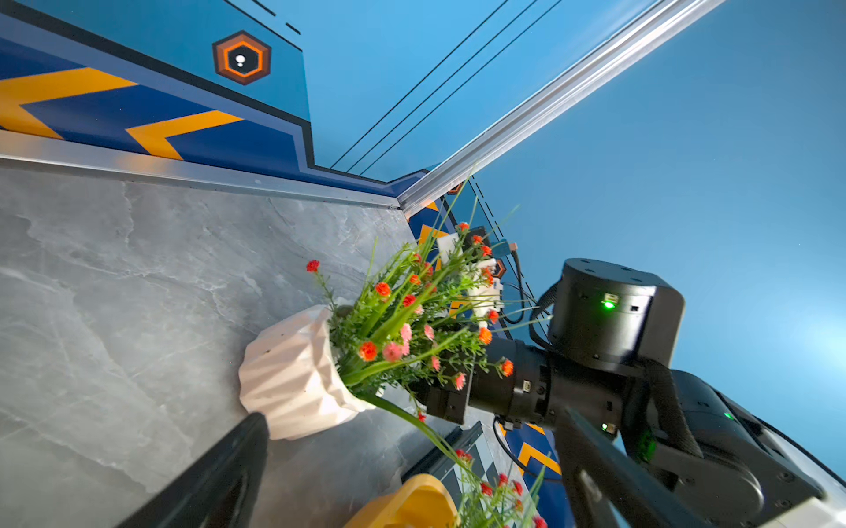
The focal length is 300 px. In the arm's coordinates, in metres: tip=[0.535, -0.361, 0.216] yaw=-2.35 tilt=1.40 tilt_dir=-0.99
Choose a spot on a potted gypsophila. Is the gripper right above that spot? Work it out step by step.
Potted gypsophila: at (321, 361)
Spot straight below the gripper: (158, 509)
Gap right in the picture ≈ 0.027 m
Gap up in the picture ≈ 0.070 m
Picture right, in the arm's axes = (cos(yaw), sin(yaw)) = (cos(-2.35), sin(-2.35)) = (-0.703, -0.711)
Picture up, in the arm's axes = (-sin(yaw), cos(yaw)) = (0.711, -0.703)
Move = gap right × picture right + gap up × picture up = 0.027 × (-0.703, -0.711) + 0.070 × (0.711, -0.703) = (0.031, -0.068) m
Goal = tip + move = (0.535, -0.361) + (0.031, -0.068) = (0.566, -0.429) m
Length of the move = √(0.031² + (-0.068)²) = 0.075 m
Lined up (within 0.02 m)? 0.075 ≥ 0.02, so no
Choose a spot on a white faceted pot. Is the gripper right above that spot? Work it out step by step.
White faceted pot: at (292, 386)
Spot straight below the gripper: (158, 509)
Gap right in the picture ≈ 0.027 m
Gap up in the picture ≈ 0.063 m
Picture right, in the arm's axes = (cos(yaw), sin(yaw)) = (cos(-2.35), sin(-2.35)) = (-0.703, -0.711)
Picture up, in the arm's axes = (-sin(yaw), cos(yaw)) = (0.711, -0.703)
Move = gap right × picture right + gap up × picture up = 0.027 × (-0.703, -0.711) + 0.063 × (0.711, -0.703) = (0.026, -0.063) m
Goal = tip + move = (0.535, -0.361) + (0.026, -0.063) = (0.561, -0.424) m
Length of the move = √(0.026² + (-0.063)²) = 0.068 m
Lined up (within 0.02 m)? 0.068 ≥ 0.02, so no
